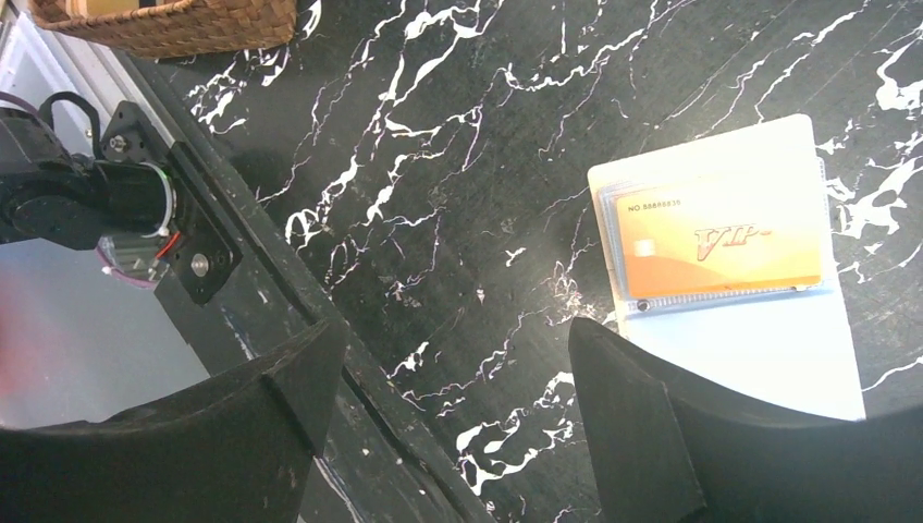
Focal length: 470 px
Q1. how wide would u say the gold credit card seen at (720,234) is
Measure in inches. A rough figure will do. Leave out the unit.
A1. 2

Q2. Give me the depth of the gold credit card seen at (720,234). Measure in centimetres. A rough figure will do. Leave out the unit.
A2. 23

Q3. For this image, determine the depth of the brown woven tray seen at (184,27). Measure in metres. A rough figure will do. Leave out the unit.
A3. 0.32

